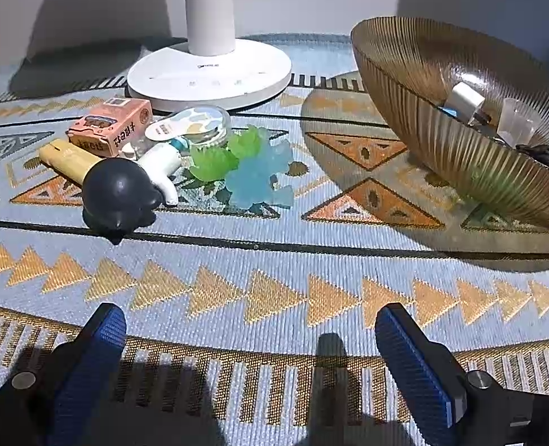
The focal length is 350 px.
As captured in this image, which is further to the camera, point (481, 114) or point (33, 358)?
point (481, 114)

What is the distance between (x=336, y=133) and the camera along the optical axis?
0.252 meters

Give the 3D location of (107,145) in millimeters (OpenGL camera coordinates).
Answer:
(-112, 52, -211)

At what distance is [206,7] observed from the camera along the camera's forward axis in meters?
0.275

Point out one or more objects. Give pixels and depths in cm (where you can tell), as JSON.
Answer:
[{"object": "ribbed amber glass bowl", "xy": [441, 128]}, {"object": "patterned woven mat", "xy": [244, 281], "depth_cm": 16.2}, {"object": "yellow cylindrical tube", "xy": [70, 160], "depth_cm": 20.3}, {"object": "orange rectangular carton", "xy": [111, 126], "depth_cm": 21.7}, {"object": "black rounded rubber bulb", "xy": [117, 193], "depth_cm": 15.8}]

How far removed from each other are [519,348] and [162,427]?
169 millimetres

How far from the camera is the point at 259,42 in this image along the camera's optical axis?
1.210 ft

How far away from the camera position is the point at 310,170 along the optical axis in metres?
0.220

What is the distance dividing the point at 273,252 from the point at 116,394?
100mm

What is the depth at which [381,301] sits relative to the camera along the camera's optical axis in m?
0.156

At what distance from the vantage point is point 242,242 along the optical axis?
17.8cm

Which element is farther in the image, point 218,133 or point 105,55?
point 105,55

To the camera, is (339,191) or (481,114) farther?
(481,114)

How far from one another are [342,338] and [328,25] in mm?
351

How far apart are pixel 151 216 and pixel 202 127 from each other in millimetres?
74

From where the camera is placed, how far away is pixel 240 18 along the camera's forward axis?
0.350m

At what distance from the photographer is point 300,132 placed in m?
0.250

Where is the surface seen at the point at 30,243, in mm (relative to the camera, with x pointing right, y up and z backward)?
(-142, -13, -168)
